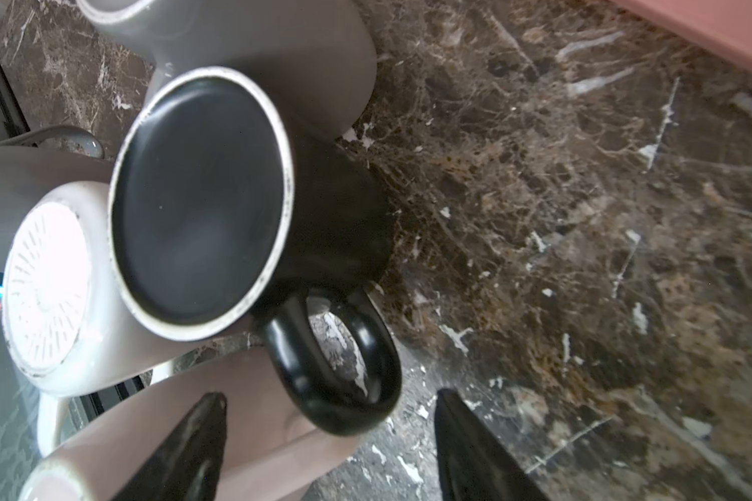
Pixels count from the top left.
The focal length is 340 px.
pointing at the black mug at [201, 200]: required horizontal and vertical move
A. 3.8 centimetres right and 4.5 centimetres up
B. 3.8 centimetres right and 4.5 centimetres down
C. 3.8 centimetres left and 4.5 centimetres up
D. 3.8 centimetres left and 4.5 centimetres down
C.
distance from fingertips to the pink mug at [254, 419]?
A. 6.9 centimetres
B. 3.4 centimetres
A.
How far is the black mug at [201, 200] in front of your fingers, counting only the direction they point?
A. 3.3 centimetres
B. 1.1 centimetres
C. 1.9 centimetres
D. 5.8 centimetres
A.
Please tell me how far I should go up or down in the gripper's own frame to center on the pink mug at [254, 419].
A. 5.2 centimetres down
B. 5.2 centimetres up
A.
